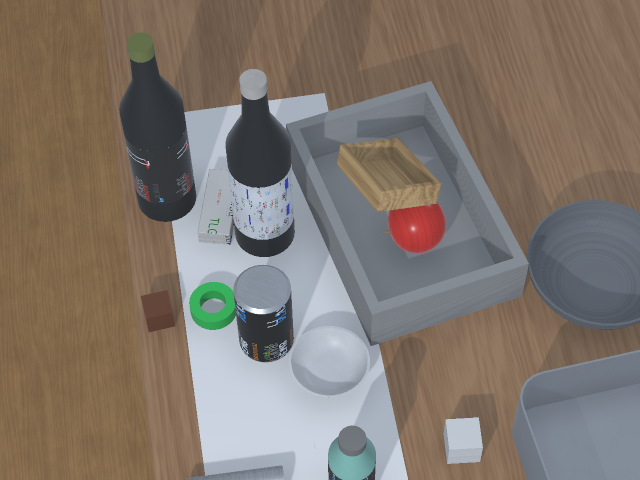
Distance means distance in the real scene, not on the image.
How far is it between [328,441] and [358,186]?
31.3 cm

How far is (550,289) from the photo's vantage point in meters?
1.75

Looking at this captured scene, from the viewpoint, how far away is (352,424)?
5.447 feet

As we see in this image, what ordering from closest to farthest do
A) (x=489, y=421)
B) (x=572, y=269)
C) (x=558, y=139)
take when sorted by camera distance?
1. (x=489, y=421)
2. (x=572, y=269)
3. (x=558, y=139)

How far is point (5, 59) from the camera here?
10.146 ft

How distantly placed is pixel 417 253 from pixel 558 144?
25.9 cm

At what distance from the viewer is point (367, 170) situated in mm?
1721

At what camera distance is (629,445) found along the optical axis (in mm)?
1639

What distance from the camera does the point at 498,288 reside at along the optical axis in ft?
5.63

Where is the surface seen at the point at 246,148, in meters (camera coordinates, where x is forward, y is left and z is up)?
(1.622, 0.084, 0.104)

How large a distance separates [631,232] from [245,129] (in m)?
0.51

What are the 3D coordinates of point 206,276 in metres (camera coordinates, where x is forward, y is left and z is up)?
(1.775, 0.141, -0.045)

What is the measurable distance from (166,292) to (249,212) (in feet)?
0.46

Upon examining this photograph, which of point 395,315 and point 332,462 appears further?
point 395,315

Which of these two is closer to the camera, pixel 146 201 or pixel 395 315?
pixel 395 315

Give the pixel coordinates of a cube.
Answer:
[158,311]

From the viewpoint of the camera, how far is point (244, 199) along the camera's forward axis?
169.2 cm

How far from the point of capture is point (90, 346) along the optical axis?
2.70m
